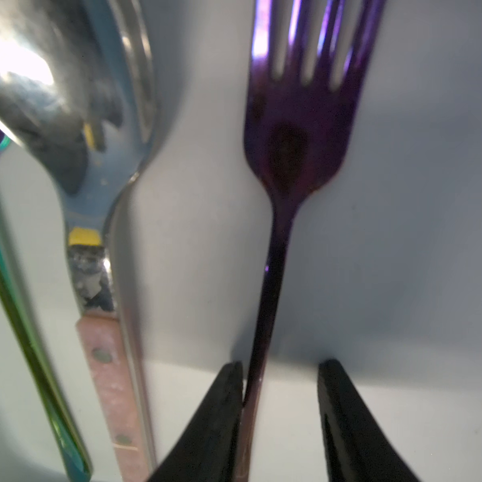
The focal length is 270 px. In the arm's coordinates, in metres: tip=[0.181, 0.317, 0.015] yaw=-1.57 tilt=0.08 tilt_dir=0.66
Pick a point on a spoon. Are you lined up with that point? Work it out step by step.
Spoon: pixel (65, 95)
Where the gripper would land: (275, 379)
Offset right in the picture ≈ -0.042 m
Offset up in the picture ≈ 0.087 m
Picture right, in the arm's axes = (cos(yaw), sin(yaw)) = (cos(-1.57), sin(-1.57)) = (0.001, -1.000)
Picture up, in the arm's axes = (-sin(yaw), cos(yaw)) = (1.000, 0.001)
Move = offset right · picture right + offset up · picture up = -0.042 · (0.001, -1.000) + 0.087 · (1.000, 0.001) = (0.087, 0.042) m
New position = tip + move = (0.181, 0.317) + (0.087, 0.042) = (0.268, 0.359) m
Length of the move = √(0.087² + 0.042²) = 0.097 m
Lined up (within 0.02 m)? 0.097 ≥ 0.02, so no
